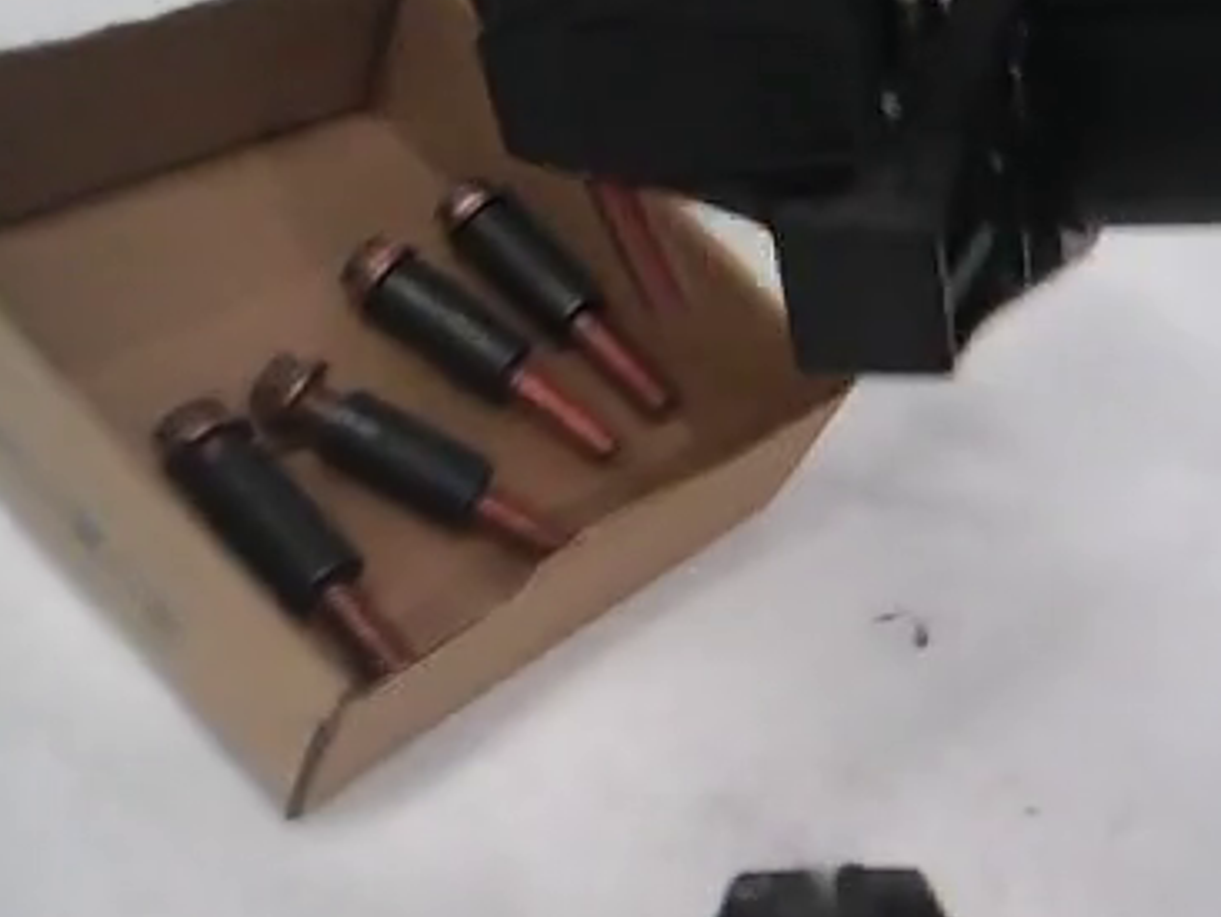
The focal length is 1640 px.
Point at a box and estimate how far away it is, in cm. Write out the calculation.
Position in the image: (81, 231)
Edge pixels: (76, 41), (583, 626)
Apparent size = sqrt((583 - 76)^2 + (626 - 41)^2) = 774 px
Actual size ≈ 15.4 cm
Depth = focal length * actual size / apparent size = 1640 * 15.4 / 774 = 32.6 cm
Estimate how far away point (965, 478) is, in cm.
42.7
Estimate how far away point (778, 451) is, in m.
0.35
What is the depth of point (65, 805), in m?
0.29
